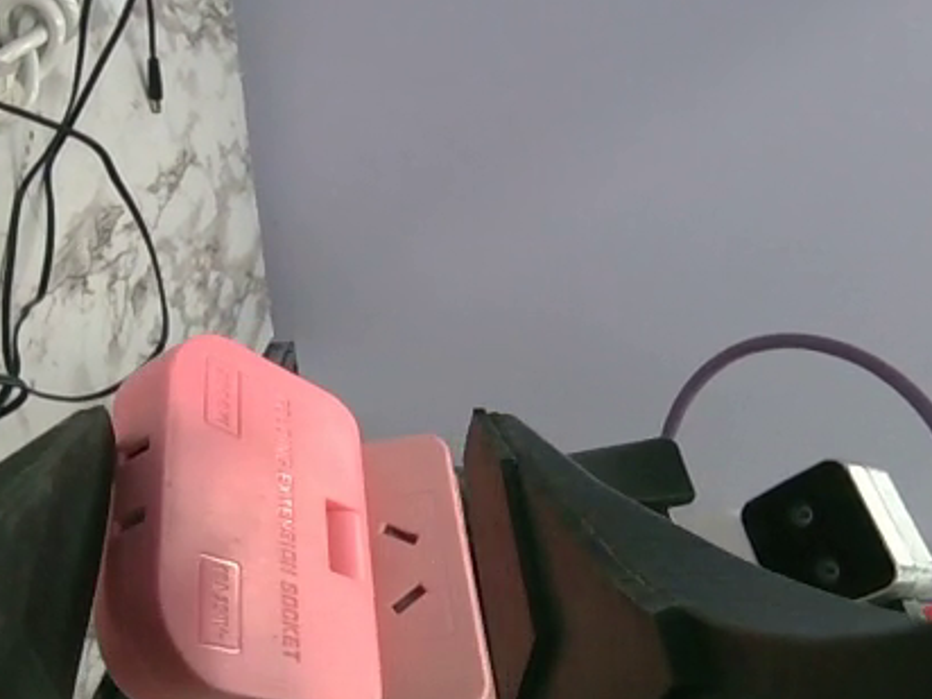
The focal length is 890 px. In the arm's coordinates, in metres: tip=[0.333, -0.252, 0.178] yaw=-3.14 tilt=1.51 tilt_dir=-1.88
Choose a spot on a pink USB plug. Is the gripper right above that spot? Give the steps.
Pink USB plug: pixel (234, 596)
Where the gripper would land: (173, 436)
Offset right in the image ~ 0.006 m
Offset up in the image ~ -0.026 m
Image right, in the arm's axes = (cos(yaw), sin(yaw)) = (cos(-3.14), sin(-3.14)) = (-1.000, -0.002)
Image up, in the arm's axes = (-sin(yaw), cos(yaw)) = (0.002, -1.000)
Move = offset right * image right + offset up * image up = 0.006 * (-1.000, -0.002) + (-0.026) * (0.002, -1.000) = (-0.006, 0.026) m
Target = tip + move = (0.333, -0.252) + (-0.006, 0.026) = (0.327, -0.226) m
Length of the move = sqrt((-0.006)**2 + 0.026**2) = 0.027 m
Lined up (within 0.02 m)? 0.027 >= 0.02, so no
